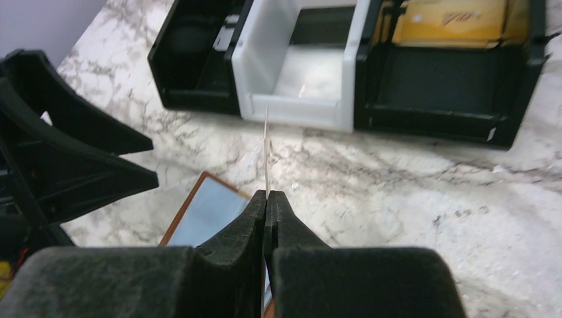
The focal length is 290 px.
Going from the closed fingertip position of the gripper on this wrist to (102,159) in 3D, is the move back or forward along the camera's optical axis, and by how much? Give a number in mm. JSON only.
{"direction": "forward", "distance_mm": 63}

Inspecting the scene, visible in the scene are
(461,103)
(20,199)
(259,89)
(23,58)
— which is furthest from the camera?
(259,89)

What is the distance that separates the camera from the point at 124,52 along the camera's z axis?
0.496m

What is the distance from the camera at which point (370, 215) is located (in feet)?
0.851

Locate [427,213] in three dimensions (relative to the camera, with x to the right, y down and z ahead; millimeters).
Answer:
(123, 45, 243)

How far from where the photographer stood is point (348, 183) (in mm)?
276

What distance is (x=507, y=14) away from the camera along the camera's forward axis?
25.8cm

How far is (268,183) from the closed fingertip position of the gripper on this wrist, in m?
0.158

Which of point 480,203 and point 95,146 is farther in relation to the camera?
point 95,146

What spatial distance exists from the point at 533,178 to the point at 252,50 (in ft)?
0.884

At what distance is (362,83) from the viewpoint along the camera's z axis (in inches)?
9.27

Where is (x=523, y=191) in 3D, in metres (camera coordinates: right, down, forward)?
(0.189, 0.024, 0.223)

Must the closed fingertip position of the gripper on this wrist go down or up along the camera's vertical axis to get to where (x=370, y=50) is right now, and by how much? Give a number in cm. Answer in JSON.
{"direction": "up", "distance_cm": 10.9}

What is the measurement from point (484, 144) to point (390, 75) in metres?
0.117

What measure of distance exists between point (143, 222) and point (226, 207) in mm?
125

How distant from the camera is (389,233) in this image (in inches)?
9.79

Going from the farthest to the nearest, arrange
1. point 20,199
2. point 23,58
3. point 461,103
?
1. point 461,103
2. point 23,58
3. point 20,199

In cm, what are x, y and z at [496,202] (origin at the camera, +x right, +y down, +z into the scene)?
(17.1, 3.3, 22.8)

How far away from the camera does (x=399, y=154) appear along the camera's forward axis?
26.8cm

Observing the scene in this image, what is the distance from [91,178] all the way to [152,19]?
15.55 inches

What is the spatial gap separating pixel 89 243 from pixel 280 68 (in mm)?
337

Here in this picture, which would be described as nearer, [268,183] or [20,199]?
[20,199]

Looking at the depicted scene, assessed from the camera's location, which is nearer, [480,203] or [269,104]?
[480,203]

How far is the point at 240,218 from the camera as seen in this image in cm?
10.3

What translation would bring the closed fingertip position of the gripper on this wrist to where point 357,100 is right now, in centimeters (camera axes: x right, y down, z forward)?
(7.0, -7.0, 9.5)

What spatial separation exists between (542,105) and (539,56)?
0.271ft

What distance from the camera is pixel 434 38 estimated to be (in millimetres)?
282
